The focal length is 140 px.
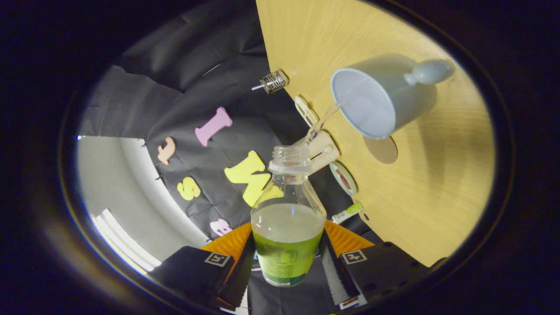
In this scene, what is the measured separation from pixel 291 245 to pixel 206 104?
95.2 cm

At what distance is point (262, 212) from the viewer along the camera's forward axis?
100 mm

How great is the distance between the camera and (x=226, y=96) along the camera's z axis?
2.357 feet

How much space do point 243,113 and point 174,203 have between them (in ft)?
4.329

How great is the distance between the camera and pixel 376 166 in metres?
0.363

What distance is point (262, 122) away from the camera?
2.508 feet

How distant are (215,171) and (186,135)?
0.371m

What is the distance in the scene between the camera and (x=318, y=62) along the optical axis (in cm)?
28.2

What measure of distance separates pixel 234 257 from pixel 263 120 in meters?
0.771

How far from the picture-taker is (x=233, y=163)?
0.846 m

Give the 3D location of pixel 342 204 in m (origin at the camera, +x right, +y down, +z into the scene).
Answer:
(0.400, 0.348, 0.871)

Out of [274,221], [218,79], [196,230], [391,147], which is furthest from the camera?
[196,230]

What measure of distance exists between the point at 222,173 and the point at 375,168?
2.801ft

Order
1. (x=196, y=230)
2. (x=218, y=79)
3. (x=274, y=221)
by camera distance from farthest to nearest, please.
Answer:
(x=196, y=230) > (x=218, y=79) > (x=274, y=221)

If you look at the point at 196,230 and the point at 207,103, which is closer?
the point at 207,103

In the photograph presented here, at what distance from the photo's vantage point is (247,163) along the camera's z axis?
0.845 meters

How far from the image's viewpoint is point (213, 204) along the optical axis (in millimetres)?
909

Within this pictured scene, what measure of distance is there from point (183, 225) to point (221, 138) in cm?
142.8

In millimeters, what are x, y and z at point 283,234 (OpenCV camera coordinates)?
(-1, 62, 90)

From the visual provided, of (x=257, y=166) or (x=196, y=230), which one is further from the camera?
(x=196, y=230)

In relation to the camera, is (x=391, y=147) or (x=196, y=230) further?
(x=196, y=230)

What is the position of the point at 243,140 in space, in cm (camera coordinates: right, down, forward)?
(-24.3, -13.6, 79.9)

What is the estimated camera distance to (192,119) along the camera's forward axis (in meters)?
0.769
